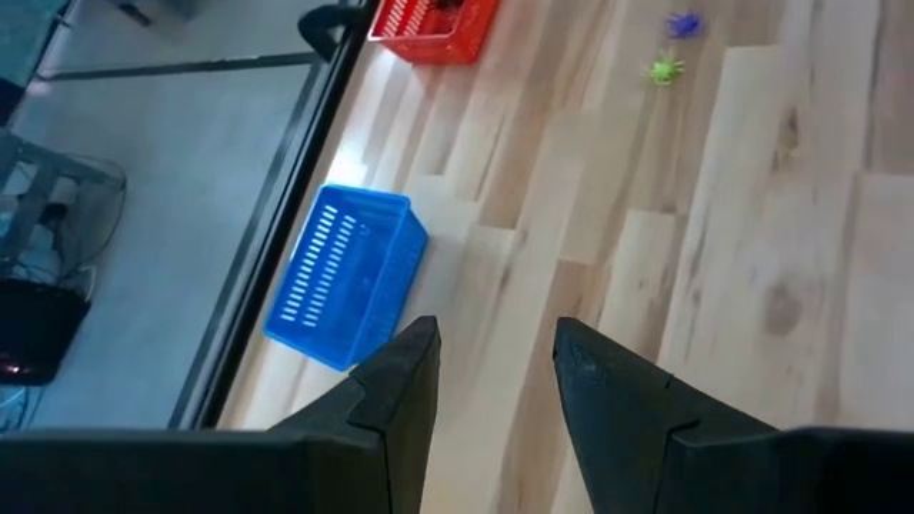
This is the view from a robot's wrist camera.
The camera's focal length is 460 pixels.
Operator: Which way should I jog the tool to line it up with the purple spider, left or right?
Robot: Right.
Operator: if the hand moves 82 cm straight ahead, does it still fall short of the purple spider
Robot: No.
Operator: In the gripper's own coordinates, how far up or down is the purple spider from its approach axis? A rough figure will do.
Robot: Up: 11 cm.
